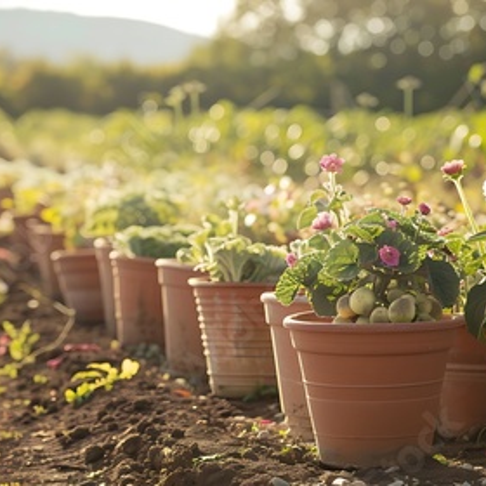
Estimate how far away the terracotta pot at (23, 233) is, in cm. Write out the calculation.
Endpoints: (23, 215), (23, 247)
Real size ≈ 24.7 cm
Apparent size = 247 - 215 = 32 px
Focal length ≈ 1290 px
Distance = focal length * real size / apparent size = 1290 * 24.7 / 32 = 995.7 cm
